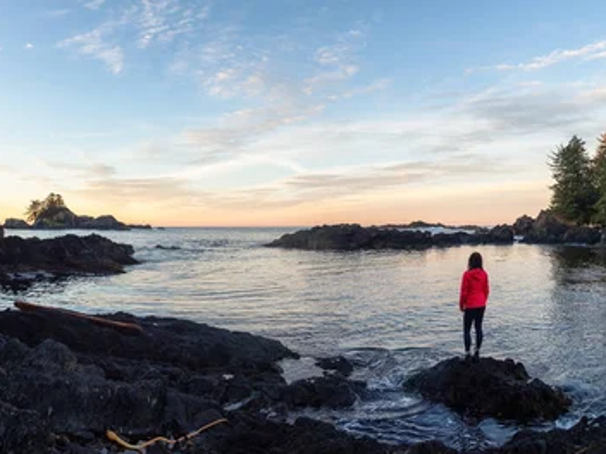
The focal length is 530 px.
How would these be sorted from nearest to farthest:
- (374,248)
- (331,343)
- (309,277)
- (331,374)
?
(331,374) → (331,343) → (309,277) → (374,248)

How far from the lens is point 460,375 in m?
10.4

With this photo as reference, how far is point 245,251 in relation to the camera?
68838 mm

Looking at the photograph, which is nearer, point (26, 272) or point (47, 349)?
point (47, 349)

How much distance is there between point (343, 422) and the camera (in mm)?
9611

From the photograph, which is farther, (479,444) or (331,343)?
(331,343)

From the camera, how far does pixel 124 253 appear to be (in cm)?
5133

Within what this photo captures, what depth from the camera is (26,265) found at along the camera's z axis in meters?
37.9

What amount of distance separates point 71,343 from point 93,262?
3048 cm

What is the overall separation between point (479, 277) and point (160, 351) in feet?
25.7

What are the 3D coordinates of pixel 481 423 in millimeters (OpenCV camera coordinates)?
(3162, 3490, 9144)

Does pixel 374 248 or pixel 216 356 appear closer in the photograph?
pixel 216 356

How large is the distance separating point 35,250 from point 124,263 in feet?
31.7

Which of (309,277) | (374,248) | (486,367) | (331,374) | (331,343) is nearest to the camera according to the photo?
(486,367)

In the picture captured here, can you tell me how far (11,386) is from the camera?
7.90 m

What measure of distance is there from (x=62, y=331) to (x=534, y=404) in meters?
10.8

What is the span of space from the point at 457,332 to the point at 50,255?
1299 inches

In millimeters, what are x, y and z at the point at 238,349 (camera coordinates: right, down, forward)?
(-1641, 3191, 13911)

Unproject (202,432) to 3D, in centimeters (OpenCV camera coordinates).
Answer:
(-146, 303, 795)

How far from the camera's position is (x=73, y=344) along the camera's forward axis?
42.6 ft

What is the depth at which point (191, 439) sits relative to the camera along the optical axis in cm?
768

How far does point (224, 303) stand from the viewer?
25199mm

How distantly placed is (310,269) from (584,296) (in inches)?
897
